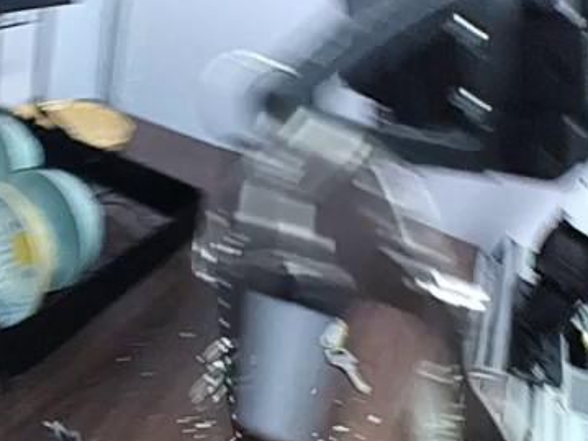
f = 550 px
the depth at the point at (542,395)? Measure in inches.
19.9 inches
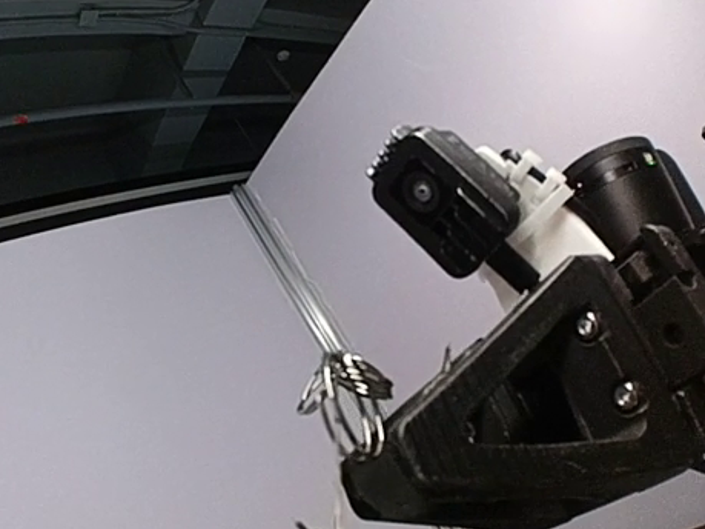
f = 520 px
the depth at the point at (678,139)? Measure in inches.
20.8 inches
